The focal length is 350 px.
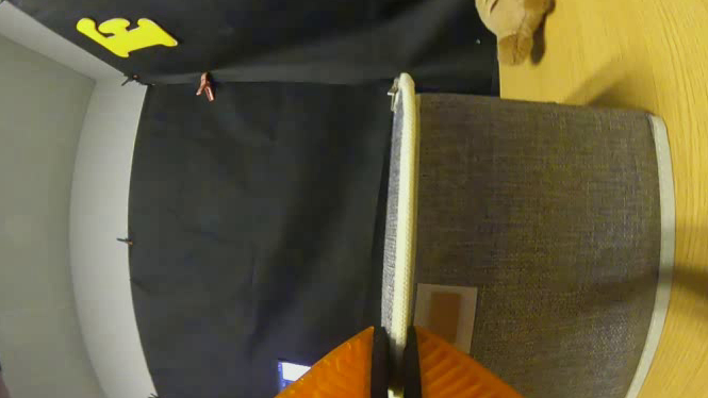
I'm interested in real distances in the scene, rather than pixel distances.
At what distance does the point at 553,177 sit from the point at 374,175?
870 mm

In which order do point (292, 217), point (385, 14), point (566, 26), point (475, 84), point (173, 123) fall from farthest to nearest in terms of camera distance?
1. point (173, 123)
2. point (292, 217)
3. point (475, 84)
4. point (385, 14)
5. point (566, 26)

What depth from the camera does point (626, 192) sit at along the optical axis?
0.510 feet

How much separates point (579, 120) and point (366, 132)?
89.5 cm

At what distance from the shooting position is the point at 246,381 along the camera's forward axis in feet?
3.897

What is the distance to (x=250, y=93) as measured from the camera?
1.180 meters

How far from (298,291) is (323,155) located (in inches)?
20.09

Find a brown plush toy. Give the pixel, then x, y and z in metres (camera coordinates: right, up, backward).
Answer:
(508,1), at (0.191, 0.295, -0.352)

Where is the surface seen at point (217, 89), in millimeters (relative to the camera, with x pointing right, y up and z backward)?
(-545, 476, -1235)

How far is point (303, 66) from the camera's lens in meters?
1.059

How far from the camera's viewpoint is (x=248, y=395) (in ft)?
3.896

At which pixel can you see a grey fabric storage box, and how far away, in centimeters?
(548, 226), 15.8 centimeters

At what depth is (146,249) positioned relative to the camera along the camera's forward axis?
1.330 metres

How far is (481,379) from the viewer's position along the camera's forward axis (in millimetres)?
92

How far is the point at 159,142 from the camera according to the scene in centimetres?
133.2

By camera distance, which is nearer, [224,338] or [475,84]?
[475,84]

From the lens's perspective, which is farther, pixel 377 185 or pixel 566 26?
pixel 377 185

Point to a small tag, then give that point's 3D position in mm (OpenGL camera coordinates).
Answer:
(444, 316), at (43, -67, -159)

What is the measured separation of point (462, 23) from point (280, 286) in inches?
41.58

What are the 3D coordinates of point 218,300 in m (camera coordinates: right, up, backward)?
(-0.524, -0.442, -1.216)
